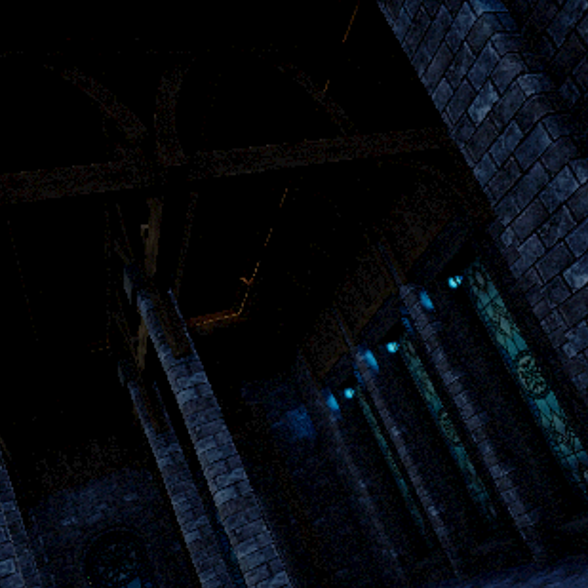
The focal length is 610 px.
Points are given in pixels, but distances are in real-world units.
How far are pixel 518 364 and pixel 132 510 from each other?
10.7 meters

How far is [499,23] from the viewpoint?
4.38m

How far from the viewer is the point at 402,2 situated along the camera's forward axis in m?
5.13

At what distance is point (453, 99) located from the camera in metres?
4.81

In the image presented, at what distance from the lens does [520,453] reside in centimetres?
1010

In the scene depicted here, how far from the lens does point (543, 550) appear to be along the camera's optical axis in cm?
968

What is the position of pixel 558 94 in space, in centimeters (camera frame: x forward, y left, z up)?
(419, -190, 141)

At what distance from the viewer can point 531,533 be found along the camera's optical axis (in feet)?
32.3

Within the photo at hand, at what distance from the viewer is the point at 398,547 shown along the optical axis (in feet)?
49.5

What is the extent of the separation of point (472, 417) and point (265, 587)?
4.71 m

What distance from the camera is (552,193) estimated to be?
4072 mm

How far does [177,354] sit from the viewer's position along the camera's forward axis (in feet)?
31.7

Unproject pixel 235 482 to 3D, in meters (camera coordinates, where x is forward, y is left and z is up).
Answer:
(9.11, 0.80, -2.83)

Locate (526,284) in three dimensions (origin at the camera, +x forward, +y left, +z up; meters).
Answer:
(8.79, -3.55, 0.13)
